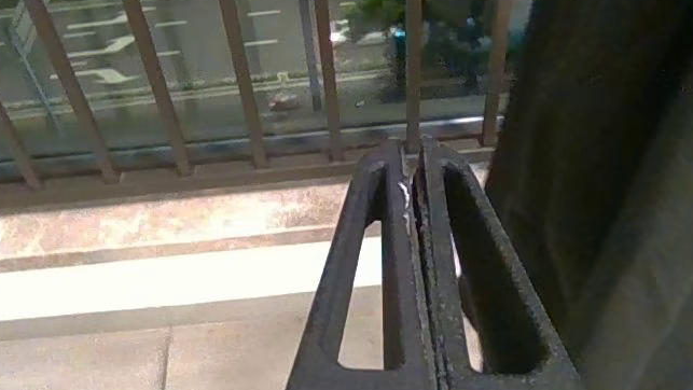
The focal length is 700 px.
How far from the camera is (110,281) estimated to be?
4.099 ft

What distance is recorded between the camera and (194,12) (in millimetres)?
980

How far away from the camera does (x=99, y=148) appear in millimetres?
1124

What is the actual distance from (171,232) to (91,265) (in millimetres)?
150

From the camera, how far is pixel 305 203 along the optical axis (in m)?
1.185

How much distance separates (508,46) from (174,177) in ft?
1.894

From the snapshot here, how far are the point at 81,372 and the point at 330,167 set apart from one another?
23.93 inches

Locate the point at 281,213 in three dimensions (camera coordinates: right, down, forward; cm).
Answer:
(-10.4, 3.0, 117.1)

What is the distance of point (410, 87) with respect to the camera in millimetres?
1093

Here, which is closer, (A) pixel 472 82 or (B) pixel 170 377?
(A) pixel 472 82

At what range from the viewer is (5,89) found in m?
1.056

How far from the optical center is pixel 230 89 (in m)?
1.089

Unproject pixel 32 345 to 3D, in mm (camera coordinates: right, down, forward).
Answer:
(-596, 286, 1347)

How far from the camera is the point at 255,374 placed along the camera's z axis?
1.280m

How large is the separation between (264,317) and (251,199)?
275mm

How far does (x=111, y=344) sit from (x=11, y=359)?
0.189 metres

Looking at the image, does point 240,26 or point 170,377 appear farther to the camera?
point 170,377

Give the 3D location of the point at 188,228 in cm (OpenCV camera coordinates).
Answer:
(-25.8, 5.4, 116.4)

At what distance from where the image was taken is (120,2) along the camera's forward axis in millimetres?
954

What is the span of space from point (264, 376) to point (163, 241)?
31.8 centimetres
